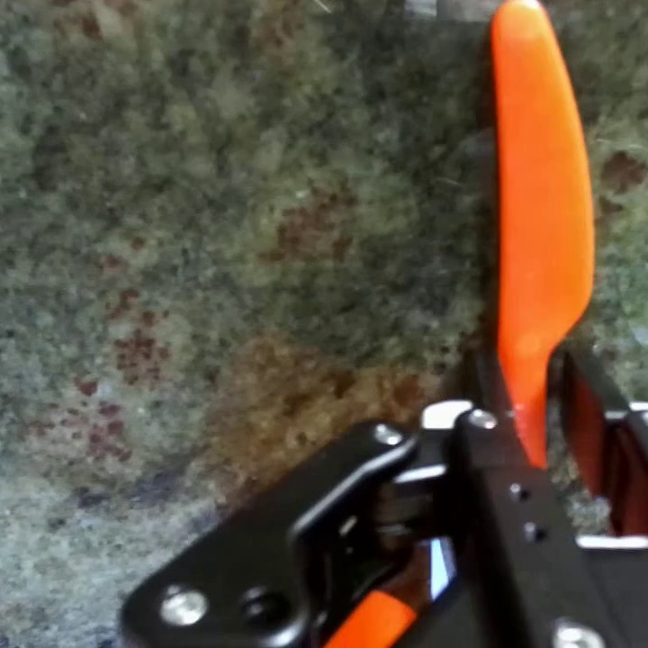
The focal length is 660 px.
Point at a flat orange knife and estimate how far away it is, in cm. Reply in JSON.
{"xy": [544, 217], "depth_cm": 15.2}
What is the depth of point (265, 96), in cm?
14.3
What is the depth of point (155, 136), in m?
0.143
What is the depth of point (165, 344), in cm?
16.0
